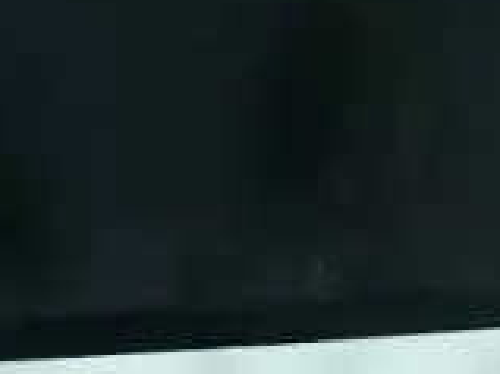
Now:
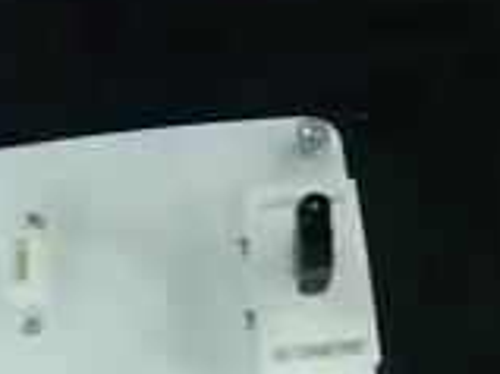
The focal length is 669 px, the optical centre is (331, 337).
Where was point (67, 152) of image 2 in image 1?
[282, 366]
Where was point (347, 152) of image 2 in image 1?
out of view
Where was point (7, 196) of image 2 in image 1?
out of view
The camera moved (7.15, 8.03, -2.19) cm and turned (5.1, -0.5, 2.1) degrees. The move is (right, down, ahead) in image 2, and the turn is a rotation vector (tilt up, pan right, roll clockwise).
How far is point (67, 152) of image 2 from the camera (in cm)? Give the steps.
Match in image 1: (282, 366)
Lens distortion: too large to triangulate
Depth by eye ≈ 19.0 cm
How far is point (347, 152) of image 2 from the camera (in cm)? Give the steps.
Match in image 1: out of view, so can't triangulate
Depth by eye ≈ 20.5 cm
